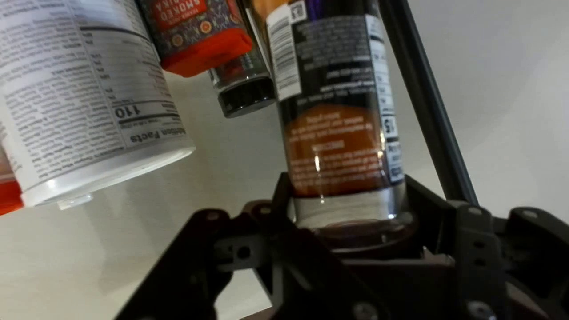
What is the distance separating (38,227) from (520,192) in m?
0.741

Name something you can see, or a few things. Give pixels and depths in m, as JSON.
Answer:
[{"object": "bottle", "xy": [331, 111], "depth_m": 0.120}]

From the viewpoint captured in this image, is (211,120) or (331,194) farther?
(211,120)

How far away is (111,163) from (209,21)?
11.6cm

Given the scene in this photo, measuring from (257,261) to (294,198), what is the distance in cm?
2.9

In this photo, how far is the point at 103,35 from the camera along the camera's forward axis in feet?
0.580

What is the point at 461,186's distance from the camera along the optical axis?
0.331 metres

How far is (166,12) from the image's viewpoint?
0.224 metres

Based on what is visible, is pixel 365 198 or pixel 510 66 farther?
pixel 510 66

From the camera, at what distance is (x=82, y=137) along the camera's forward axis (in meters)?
0.166

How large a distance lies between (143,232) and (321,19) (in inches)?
18.50

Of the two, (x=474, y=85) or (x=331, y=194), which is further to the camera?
(x=474, y=85)

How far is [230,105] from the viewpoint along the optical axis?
0.295 meters

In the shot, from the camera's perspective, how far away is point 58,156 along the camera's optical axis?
0.165 metres

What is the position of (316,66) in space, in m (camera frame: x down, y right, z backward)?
(-0.035, 0.011, -0.120)

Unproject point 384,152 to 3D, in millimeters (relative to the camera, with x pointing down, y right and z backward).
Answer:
(-3, 37, -123)

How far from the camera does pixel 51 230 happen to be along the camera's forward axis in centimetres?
48.2

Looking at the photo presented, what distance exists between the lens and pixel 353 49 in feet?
0.394
